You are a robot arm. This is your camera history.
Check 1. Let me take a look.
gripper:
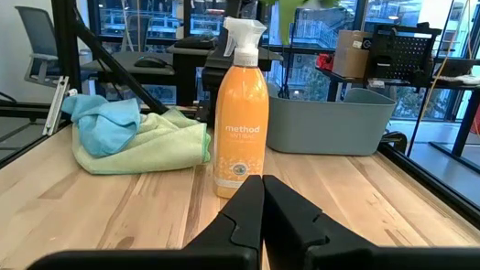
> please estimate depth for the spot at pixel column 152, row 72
The spot at pixel column 152, row 72 sits about 1.16 m away.
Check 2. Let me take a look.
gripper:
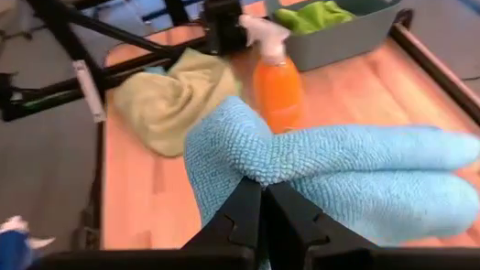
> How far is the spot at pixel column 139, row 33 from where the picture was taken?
The spot at pixel column 139, row 33 sits about 2.45 m away.
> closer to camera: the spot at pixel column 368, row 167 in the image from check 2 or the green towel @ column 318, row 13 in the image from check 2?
The spot at pixel column 368, row 167 in the image from check 2 is nearer the lens.
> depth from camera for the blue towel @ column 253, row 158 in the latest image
It's roughly 0.11 m from the lens.
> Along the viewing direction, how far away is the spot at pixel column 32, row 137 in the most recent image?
Around 2.01 m.
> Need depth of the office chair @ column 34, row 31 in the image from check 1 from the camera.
I'd say 3.01 m.
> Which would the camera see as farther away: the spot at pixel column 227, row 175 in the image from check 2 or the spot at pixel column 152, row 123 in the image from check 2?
That would be the spot at pixel column 152, row 123 in the image from check 2.
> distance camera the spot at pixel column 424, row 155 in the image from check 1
Depth: 3.15 m.
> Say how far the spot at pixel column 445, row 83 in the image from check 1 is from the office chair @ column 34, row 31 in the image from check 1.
The distance is about 3.96 m.
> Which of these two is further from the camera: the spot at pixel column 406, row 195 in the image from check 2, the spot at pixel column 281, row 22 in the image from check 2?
It would be the spot at pixel column 281, row 22 in the image from check 2.
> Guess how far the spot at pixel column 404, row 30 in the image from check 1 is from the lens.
Its depth is about 2.21 m.
